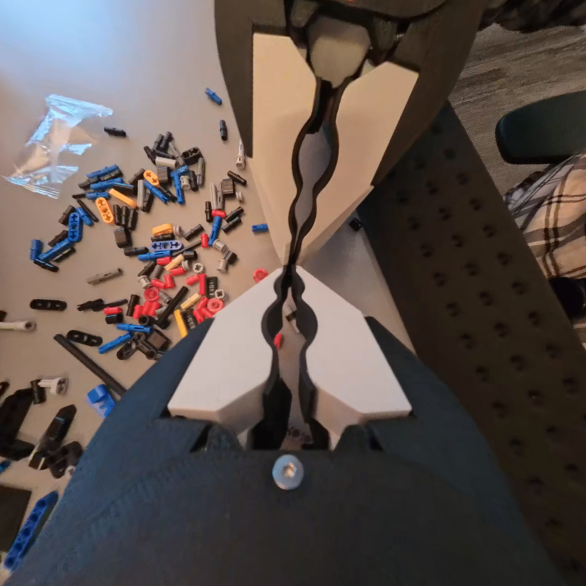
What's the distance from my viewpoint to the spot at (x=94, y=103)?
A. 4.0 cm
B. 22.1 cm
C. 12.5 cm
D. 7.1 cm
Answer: B
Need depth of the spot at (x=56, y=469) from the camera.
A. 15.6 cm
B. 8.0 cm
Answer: A
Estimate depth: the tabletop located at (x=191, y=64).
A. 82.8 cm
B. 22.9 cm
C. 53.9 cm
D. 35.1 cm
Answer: B
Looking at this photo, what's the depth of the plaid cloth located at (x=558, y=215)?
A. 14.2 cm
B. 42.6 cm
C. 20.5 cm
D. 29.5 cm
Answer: C
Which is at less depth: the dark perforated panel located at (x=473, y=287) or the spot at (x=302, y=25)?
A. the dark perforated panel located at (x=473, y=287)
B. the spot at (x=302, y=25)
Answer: B
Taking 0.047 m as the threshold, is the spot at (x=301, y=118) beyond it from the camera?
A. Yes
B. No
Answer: A
